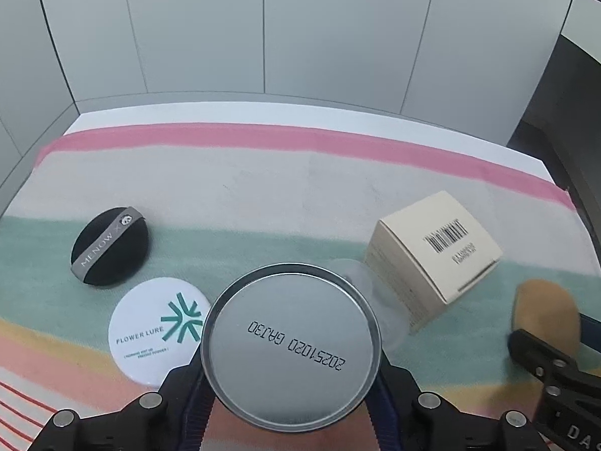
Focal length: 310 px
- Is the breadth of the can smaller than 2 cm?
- nope
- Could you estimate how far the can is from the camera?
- approx. 9.3 cm
